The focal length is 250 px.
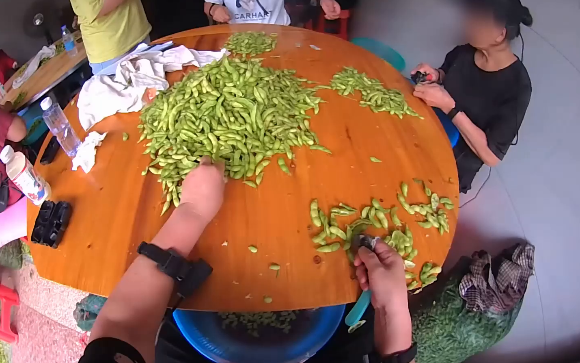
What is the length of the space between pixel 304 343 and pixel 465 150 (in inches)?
32.85

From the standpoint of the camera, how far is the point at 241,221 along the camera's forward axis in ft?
1.45

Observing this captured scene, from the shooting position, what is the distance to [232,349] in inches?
19.41

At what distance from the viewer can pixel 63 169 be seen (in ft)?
1.48

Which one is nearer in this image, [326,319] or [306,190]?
[306,190]

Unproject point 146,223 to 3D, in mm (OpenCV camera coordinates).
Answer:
(-271, 83, 414)

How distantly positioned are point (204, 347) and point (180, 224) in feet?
1.05

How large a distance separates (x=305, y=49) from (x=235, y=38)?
0.28 meters

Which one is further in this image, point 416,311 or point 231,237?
point 416,311

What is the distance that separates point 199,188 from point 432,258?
453mm

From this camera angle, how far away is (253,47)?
0.81m

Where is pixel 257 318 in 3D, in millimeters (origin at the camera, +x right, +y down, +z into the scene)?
(-85, 378, 611)

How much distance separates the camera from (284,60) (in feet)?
2.60

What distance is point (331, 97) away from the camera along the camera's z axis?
670 mm

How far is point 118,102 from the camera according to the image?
0.55m

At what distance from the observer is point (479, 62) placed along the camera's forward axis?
23.79 inches

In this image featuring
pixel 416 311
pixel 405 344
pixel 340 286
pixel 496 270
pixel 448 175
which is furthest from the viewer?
pixel 416 311

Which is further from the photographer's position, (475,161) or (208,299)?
(475,161)

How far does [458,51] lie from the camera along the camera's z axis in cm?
73.0

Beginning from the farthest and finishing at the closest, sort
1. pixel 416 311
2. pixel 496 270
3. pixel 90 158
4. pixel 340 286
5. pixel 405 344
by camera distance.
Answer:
pixel 416 311 → pixel 496 270 → pixel 90 158 → pixel 340 286 → pixel 405 344

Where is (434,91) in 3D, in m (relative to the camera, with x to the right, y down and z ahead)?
(0.476, -0.283, 0.676)

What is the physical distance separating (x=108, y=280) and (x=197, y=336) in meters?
0.24

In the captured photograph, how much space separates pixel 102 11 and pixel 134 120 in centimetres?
62.4
